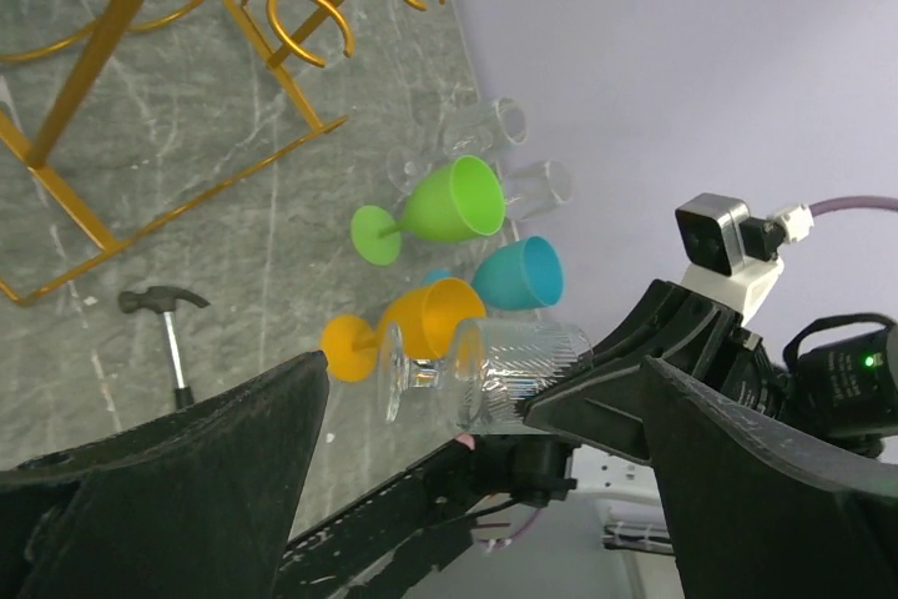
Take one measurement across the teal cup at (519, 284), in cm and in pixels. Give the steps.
Real size ≈ 7.5 cm
Edges: (506, 246), (528, 308)
Size in the image = √((528 − 506)² + (308 − 246)²) = 66 px
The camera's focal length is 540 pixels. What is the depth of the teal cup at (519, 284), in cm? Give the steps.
Distance from the camera = focal length × real size / size in the image = 540 × 7.5 / 66 = 61.4 cm
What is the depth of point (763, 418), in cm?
9.8
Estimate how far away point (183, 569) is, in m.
0.08
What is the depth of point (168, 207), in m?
0.47
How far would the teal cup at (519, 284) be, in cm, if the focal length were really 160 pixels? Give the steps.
Distance from the camera = focal length × real size / size in the image = 160 × 7.5 / 66 = 18.2 cm
